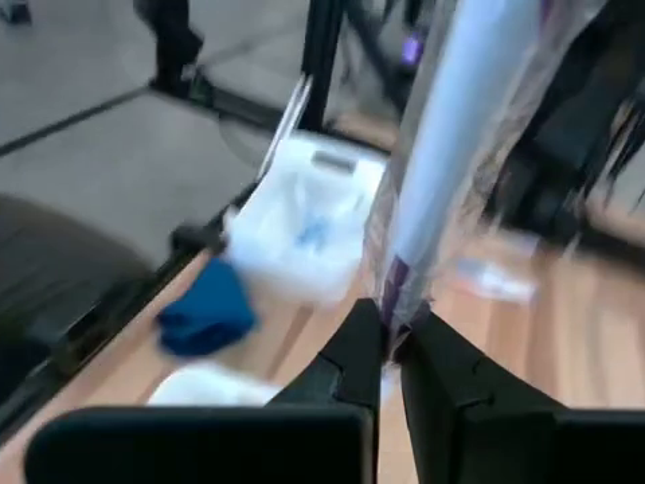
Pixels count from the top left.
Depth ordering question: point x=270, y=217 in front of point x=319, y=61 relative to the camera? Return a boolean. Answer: true
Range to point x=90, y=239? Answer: 27.6 inches
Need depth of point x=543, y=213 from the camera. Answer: 23.0 inches
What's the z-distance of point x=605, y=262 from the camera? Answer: 23.1 inches
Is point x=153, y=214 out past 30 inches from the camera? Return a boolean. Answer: true
